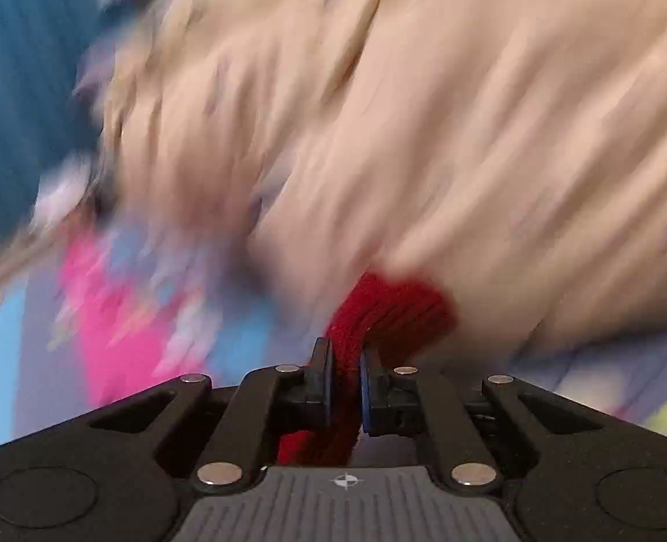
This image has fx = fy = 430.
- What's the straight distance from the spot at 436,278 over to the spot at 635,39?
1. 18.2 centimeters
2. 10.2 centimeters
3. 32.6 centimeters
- 1. 18.2 centimeters
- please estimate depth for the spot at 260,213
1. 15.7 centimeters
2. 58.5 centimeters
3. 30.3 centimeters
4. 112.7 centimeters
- 3. 30.3 centimeters
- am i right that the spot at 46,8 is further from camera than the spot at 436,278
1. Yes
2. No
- 1. Yes
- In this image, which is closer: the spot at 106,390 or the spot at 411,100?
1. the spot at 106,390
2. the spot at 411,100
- 2. the spot at 411,100
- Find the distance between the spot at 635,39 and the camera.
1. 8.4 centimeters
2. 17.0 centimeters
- 2. 17.0 centimeters
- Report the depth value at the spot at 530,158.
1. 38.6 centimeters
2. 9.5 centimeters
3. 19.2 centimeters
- 3. 19.2 centimeters
